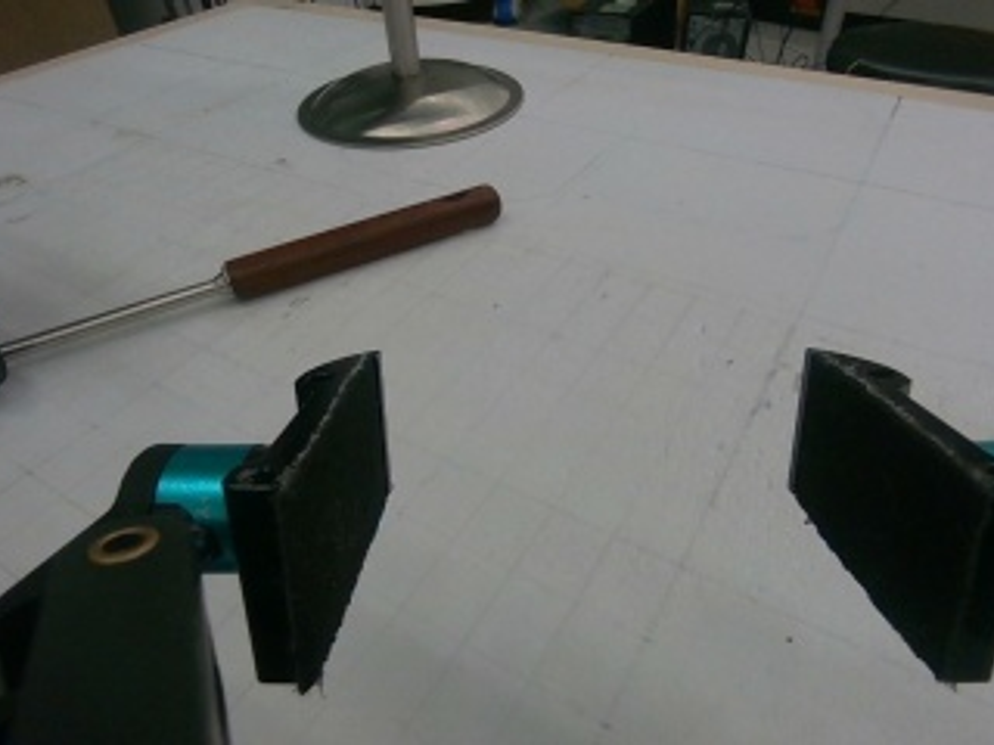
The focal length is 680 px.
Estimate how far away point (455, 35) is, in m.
0.556
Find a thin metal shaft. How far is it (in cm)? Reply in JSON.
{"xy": [175, 299], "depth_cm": 27.7}
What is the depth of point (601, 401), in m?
0.232
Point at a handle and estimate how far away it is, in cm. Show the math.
Pixel: (315, 256)
Edge pixels: (230, 282), (498, 202)
Size in the image = sqrt((498 - 230)^2 + (282 - 202)^2) = 280 px
True size ≈ 12.3 cm
Distance from the camera = focal length * true size / size in the image = 680 * 12.3 / 280 = 29.9 cm
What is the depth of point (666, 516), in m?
0.196
